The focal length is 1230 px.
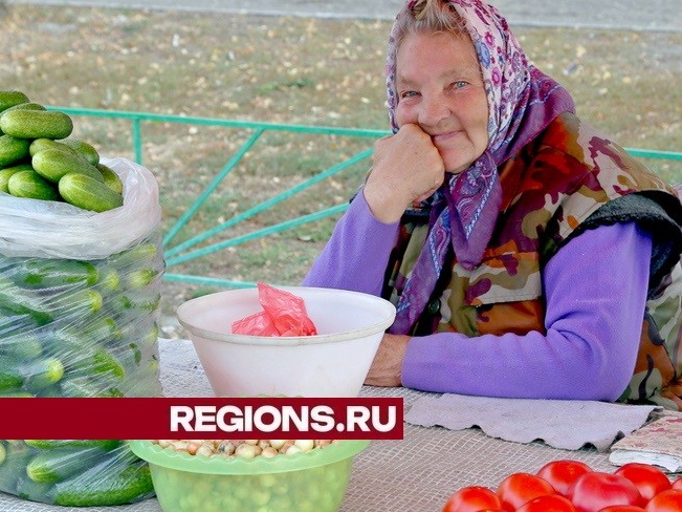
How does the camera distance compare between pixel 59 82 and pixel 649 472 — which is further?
pixel 59 82

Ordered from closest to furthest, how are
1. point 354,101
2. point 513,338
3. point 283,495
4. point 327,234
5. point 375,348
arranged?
point 283,495 < point 375,348 < point 513,338 < point 327,234 < point 354,101

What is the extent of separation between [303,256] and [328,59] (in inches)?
145

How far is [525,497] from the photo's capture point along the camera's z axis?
161 centimetres

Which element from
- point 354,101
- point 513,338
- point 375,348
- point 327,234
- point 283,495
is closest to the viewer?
point 283,495

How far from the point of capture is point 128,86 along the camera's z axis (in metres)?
9.59

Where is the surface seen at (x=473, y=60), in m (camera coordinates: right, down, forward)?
(0.27, -0.40, 2.52)

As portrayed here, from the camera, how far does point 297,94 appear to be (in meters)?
9.40

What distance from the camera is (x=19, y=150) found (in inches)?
70.9

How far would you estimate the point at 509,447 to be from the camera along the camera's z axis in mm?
2025

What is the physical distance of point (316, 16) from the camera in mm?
11212

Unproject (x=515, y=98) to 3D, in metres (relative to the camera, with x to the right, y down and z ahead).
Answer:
(0.37, -0.33, 2.58)

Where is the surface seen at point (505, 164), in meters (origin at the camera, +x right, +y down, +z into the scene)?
(0.34, -0.19, 2.55)

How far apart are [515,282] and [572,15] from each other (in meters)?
8.82

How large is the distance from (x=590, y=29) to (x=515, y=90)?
26.7ft

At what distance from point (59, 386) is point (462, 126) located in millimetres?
1099

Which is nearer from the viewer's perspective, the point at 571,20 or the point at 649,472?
the point at 649,472

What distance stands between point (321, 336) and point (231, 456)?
26cm

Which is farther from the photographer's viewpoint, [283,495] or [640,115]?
[640,115]

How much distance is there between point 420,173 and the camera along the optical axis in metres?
2.50

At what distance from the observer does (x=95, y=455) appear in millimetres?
1793

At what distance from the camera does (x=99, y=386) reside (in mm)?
1786

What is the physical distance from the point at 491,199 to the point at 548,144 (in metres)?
0.17
